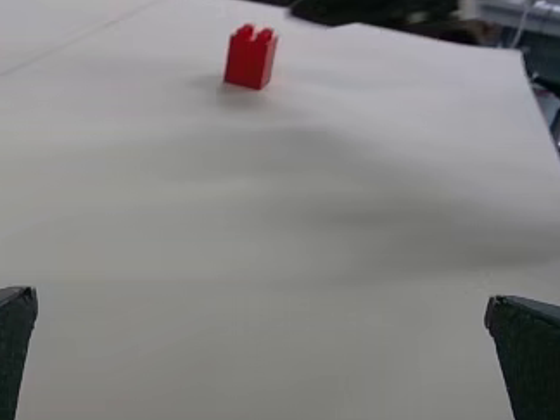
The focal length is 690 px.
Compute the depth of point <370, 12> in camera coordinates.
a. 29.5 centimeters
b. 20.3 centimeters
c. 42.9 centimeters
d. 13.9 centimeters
c
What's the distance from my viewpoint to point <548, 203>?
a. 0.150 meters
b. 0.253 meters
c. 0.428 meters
c
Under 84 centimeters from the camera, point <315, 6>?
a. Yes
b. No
a
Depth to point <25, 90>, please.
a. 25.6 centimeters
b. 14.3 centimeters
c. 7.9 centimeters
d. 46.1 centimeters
d
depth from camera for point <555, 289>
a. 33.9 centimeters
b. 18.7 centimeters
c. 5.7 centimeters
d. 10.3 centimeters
a
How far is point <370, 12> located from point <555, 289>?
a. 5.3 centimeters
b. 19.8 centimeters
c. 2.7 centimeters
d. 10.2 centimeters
b
